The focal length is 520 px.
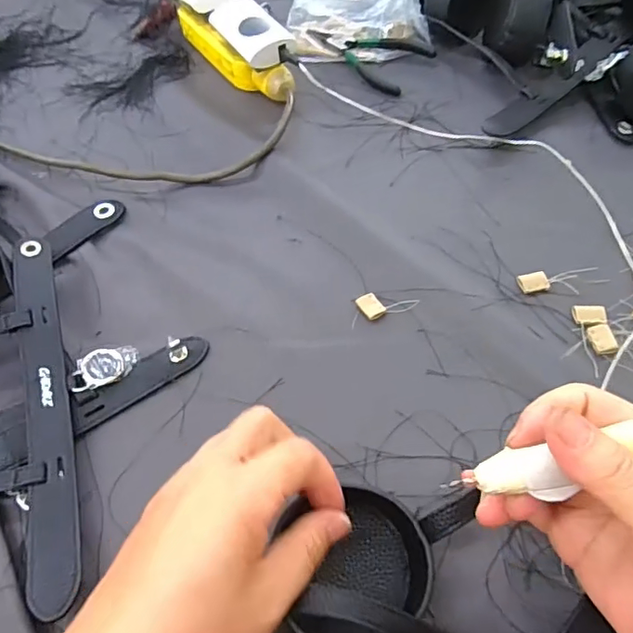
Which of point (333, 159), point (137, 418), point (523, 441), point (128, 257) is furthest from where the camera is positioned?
point (333, 159)

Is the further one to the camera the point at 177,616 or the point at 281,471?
the point at 281,471

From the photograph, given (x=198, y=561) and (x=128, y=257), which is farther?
(x=128, y=257)

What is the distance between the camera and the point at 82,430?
336mm

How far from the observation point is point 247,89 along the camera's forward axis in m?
0.546

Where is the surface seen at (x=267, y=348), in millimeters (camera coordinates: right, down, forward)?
(-34, 22, 367)

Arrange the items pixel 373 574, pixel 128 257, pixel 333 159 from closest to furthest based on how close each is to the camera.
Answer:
pixel 373 574
pixel 128 257
pixel 333 159

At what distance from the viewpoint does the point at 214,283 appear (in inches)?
15.98

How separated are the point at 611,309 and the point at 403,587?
0.237 m

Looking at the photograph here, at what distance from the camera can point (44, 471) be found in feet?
1.024

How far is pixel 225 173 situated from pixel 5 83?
33.1 centimetres

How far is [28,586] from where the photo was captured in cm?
27.0

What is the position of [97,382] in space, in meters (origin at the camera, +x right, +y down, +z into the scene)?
(-0.147, 0.045, 0.351)

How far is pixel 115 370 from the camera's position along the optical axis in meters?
0.357

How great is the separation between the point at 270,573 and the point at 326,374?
16.0 cm

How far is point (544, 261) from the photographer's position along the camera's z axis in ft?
1.294

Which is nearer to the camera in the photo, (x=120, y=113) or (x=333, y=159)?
(x=333, y=159)

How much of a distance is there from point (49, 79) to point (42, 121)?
0.260 ft

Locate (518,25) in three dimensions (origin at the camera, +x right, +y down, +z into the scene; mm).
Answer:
(192, -276, 497)

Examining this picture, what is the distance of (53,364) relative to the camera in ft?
1.151

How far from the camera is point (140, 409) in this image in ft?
1.141

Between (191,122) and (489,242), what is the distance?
1.064 ft

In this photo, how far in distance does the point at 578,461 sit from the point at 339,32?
530mm
